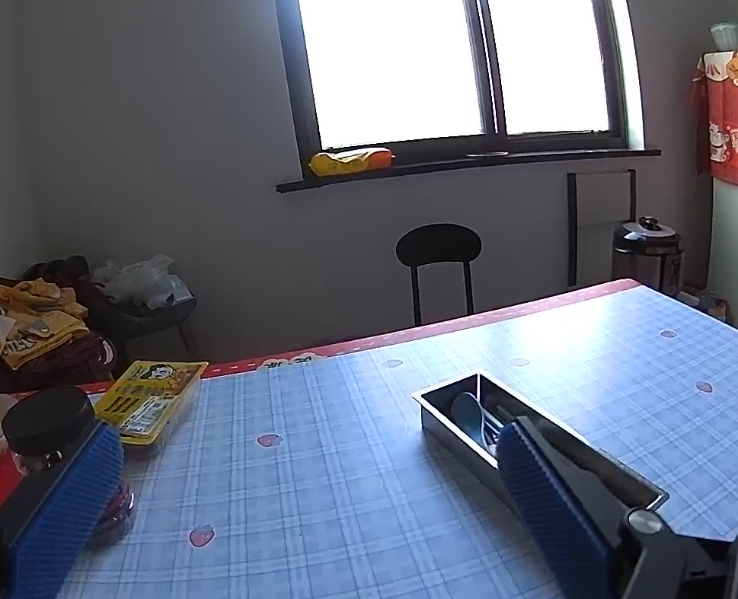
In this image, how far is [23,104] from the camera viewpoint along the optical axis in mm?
1046

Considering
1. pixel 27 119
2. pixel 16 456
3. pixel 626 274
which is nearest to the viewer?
pixel 16 456

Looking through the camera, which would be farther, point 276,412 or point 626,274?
point 626,274

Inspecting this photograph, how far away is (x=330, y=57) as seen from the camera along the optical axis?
137.8cm

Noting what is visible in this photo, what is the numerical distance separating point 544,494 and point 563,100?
1.932 m

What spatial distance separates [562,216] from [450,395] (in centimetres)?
132.5

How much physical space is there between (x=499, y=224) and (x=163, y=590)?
1.480 meters

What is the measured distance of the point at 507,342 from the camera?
693 mm

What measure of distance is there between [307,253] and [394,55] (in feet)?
2.429

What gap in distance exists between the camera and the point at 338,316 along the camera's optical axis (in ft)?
4.880

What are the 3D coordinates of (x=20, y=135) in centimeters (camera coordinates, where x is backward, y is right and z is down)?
(-105.4, -102.5, -49.9)

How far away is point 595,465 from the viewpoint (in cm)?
38.4

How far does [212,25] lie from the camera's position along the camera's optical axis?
1.164 metres

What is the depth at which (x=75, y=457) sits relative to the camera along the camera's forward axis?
8.3 centimetres

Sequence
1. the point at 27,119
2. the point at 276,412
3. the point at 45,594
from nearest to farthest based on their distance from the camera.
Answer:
the point at 45,594, the point at 276,412, the point at 27,119

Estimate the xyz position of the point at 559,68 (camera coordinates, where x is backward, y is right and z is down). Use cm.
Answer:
(-161.1, 78.8, -90.7)

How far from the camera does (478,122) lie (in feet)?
5.212

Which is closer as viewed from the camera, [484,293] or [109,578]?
[109,578]

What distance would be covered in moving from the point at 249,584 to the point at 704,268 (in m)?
2.359

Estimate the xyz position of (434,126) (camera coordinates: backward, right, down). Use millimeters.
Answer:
(-1551, 238, -597)

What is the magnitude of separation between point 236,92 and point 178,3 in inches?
13.76

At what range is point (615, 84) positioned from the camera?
1668 mm

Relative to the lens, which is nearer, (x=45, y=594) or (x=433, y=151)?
(x=45, y=594)
